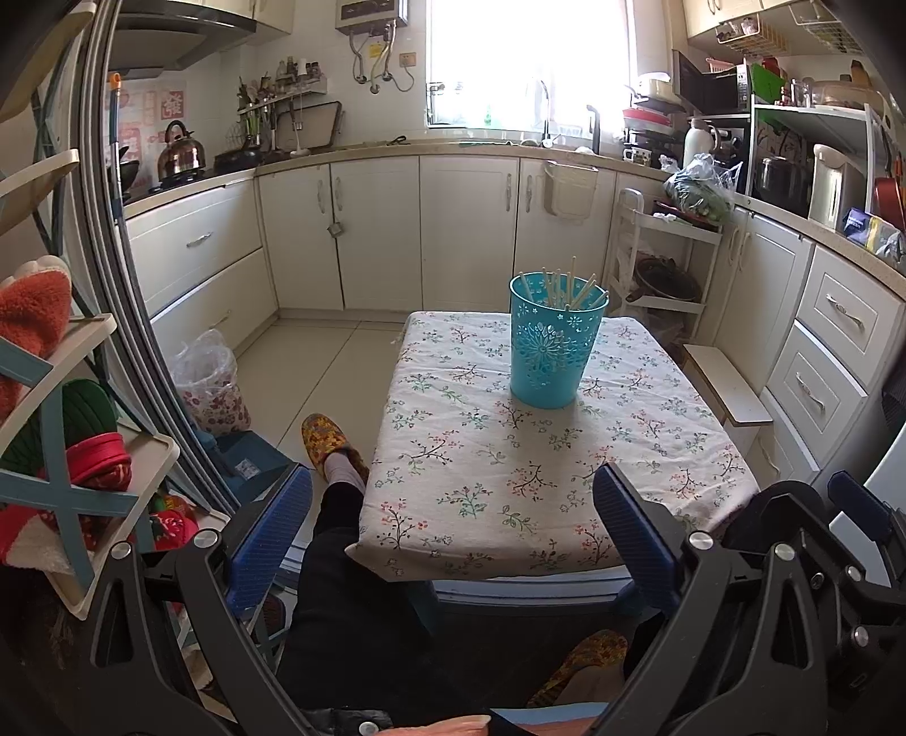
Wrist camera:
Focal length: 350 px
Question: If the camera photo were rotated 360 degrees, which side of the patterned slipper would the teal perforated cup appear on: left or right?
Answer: Right

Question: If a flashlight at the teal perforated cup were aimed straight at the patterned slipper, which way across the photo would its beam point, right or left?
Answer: Left

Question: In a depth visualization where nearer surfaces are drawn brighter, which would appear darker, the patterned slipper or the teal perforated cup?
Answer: The patterned slipper

